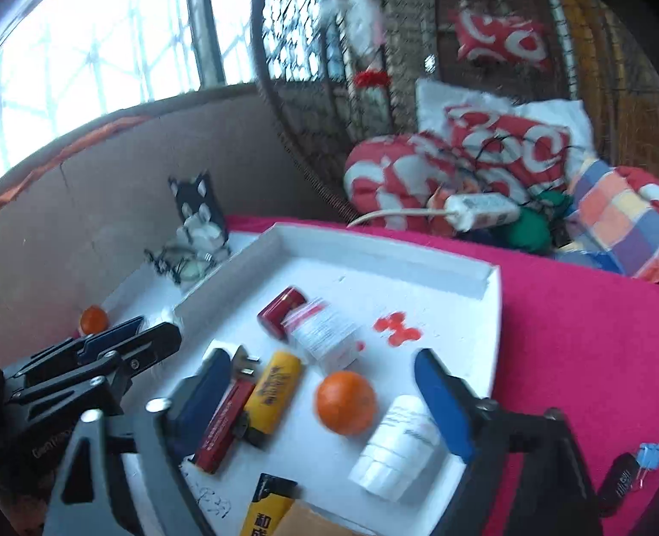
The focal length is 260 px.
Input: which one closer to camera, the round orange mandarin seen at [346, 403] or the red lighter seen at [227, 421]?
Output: round orange mandarin
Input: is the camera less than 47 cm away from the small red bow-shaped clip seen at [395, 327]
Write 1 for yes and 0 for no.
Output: 1
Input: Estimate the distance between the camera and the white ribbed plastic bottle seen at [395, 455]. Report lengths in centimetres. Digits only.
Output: 10.6
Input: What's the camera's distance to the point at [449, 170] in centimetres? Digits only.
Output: 42.9
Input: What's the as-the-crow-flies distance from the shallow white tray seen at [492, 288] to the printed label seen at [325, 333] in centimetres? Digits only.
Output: 14.0
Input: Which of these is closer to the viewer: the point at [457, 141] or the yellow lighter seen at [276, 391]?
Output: yellow lighter seen at [276, 391]
